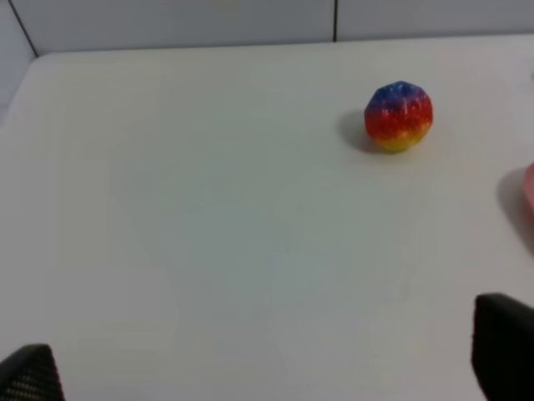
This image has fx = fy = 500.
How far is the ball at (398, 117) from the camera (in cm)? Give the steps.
Real size ~ 7.4 cm
Endpoints: (380, 147), (417, 86)
Apparent size = sqrt((417 - 380)**2 + (147 - 86)**2) = 71 px
Distance from the camera = focal length * real size / apparent size = 500 * 7.4 / 71 = 52.1 cm
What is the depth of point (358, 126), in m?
0.599
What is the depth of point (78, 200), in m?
0.528
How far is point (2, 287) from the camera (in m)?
0.460
